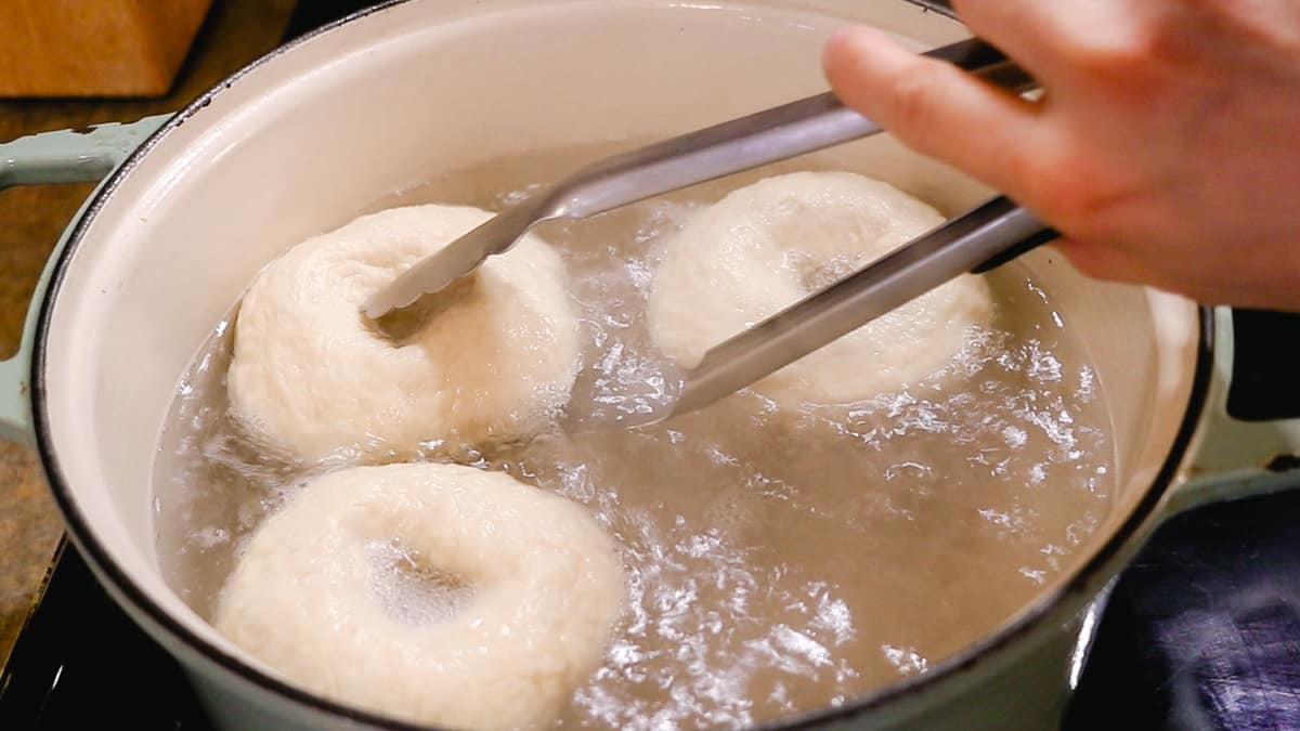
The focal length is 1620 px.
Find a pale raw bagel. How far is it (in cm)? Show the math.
Location: (459, 651)
Opposite edges: (229, 584), (619, 608)
Span in pixels = √((619 - 229)² + (608 - 584)²) = 391 px
Real span ≈ 10.3 cm
Distance = focal length × real span / span in pixels = 1620 × 10.3 / 391 = 42.7 cm
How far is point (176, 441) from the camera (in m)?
0.491
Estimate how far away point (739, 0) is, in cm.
54.6
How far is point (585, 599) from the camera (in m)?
0.429
